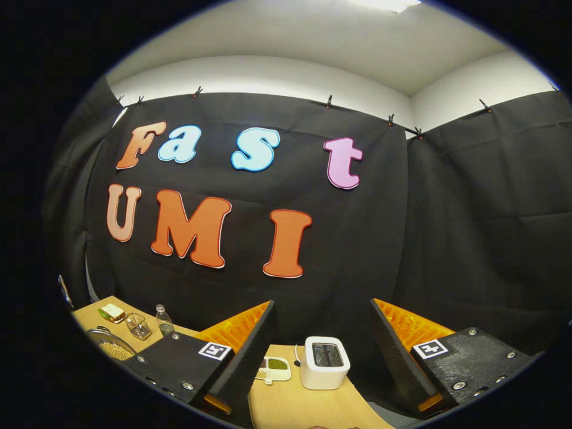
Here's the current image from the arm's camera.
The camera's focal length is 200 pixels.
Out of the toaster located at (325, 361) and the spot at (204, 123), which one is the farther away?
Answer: the spot at (204, 123)
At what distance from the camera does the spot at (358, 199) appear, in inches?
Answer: 29.2 in
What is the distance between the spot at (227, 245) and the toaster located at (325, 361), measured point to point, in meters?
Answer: 0.547 m
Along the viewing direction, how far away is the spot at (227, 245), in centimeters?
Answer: 67.8 cm
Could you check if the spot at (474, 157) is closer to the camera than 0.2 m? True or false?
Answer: false
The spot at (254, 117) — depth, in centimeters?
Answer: 78.3 cm
